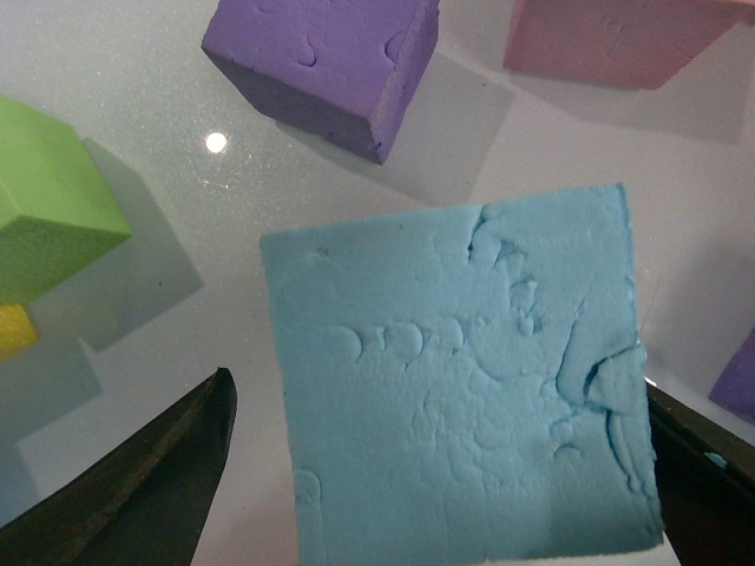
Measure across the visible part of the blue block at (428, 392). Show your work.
True size ≈ 5.8 cm
Endpoints: (285, 410), (645, 365)
Size in the image = sqrt((645 - 285)^2 + (410 - 365)^2) = 363 px
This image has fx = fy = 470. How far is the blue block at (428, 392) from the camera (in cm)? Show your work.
Distance = focal length * true size / size in the image = 470 * 5.8 / 363 = 7.5 cm
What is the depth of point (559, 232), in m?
0.076
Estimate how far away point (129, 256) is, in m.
0.212
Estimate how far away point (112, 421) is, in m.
0.212
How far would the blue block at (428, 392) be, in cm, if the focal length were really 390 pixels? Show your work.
Distance = focal length * true size / size in the image = 390 * 5.8 / 363 = 6.2 cm
